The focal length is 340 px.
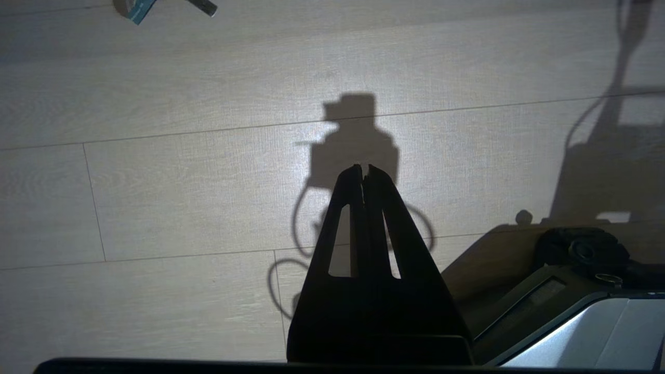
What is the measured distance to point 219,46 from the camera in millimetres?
506

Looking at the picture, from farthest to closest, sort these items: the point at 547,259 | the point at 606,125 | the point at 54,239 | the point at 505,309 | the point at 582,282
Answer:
the point at 54,239 → the point at 606,125 → the point at 547,259 → the point at 505,309 → the point at 582,282

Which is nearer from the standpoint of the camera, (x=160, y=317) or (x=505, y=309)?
(x=505, y=309)

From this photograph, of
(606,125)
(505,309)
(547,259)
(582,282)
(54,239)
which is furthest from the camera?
(54,239)

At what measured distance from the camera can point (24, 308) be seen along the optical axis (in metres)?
0.583

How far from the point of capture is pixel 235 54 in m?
0.507

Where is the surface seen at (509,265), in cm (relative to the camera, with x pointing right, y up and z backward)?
(28.6, -12.0, -54.4)

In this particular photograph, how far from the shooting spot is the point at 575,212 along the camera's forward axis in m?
0.530

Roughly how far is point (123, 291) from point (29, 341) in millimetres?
203

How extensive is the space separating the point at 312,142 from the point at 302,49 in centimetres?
13.9

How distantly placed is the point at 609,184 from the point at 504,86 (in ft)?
0.749

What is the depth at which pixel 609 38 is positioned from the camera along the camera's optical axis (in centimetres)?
49.0

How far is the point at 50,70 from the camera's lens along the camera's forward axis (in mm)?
519

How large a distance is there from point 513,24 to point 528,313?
0.404 meters

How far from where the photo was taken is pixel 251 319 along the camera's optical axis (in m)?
0.571

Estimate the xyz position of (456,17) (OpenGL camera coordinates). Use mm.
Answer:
(181, 254, -491)

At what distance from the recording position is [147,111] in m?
0.524

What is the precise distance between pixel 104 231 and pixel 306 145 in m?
0.367

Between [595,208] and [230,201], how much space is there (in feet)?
1.896

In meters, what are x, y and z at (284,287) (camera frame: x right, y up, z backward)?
(-0.080, -0.160, -0.560)

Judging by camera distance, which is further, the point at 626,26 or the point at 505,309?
the point at 626,26

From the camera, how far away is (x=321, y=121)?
0.520 m

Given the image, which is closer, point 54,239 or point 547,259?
point 547,259
